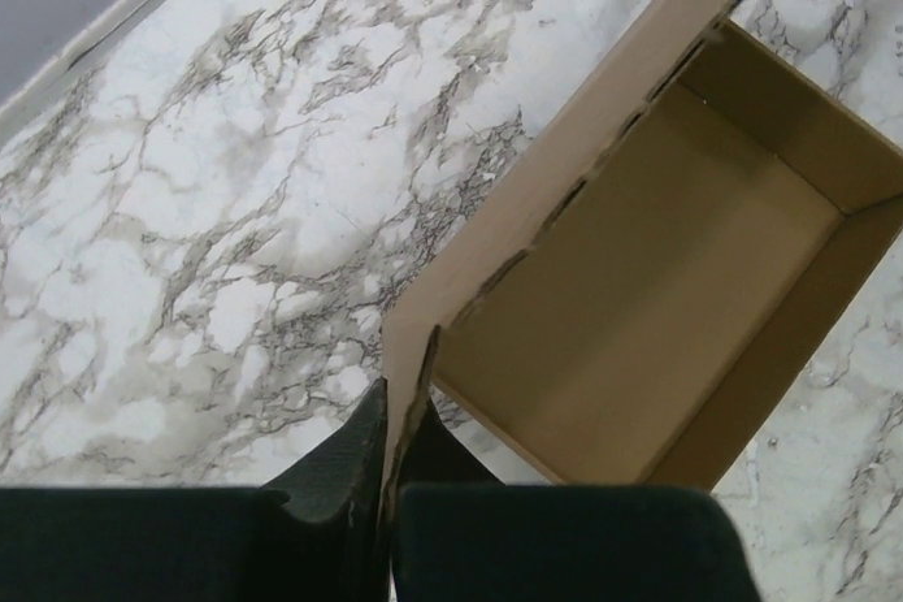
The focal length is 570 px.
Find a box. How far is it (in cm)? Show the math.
Location: (615, 317)
Edge pixels: (510, 446), (812, 85)
Span in the image = sqrt((812 - 510)^2 + (446 - 85)^2) = 471 px
Real span: about 26.8 cm
Depth = focal length * real span / span in the image = 570 * 26.8 / 471 = 32.4 cm
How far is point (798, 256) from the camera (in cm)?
35.7
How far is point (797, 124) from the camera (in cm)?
33.5
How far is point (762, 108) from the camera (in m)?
0.34
